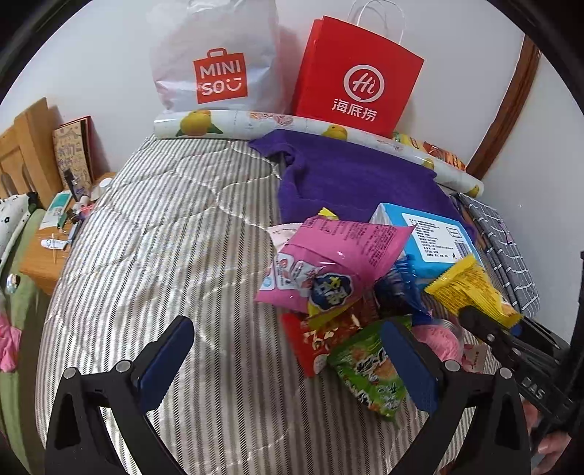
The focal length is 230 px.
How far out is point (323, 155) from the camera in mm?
366

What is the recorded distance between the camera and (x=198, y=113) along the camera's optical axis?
0.307 meters

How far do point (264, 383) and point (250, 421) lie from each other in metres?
0.033

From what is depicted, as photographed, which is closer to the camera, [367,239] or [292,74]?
[367,239]

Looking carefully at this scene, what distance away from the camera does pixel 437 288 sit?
16.2cm

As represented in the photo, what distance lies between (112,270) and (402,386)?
262mm

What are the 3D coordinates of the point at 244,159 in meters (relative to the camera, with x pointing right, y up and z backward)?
(-0.067, 0.147, -0.327)

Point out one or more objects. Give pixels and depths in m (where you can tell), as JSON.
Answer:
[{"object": "red packet", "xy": [310, 344], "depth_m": 0.160}, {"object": "purple towel", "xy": [350, 175], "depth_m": 0.355}, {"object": "green bag", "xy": [369, 369], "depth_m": 0.131}, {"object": "red paper bag", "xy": [358, 73], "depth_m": 0.308}, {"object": "cluttered wooden nightstand", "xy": [47, 253]}, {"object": "patterned roll", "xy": [237, 122], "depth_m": 0.325}]

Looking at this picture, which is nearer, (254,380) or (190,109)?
(254,380)

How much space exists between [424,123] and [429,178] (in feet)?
0.871

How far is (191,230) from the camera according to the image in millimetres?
223

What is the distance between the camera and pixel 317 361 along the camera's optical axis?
0.505ft

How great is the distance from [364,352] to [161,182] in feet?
1.005

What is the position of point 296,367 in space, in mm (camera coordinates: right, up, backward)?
(7, -90, -161)

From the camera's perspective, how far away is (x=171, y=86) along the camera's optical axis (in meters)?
0.278

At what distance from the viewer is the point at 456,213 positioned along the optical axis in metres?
0.329

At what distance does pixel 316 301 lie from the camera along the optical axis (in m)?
0.143

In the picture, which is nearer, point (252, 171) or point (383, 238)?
point (383, 238)
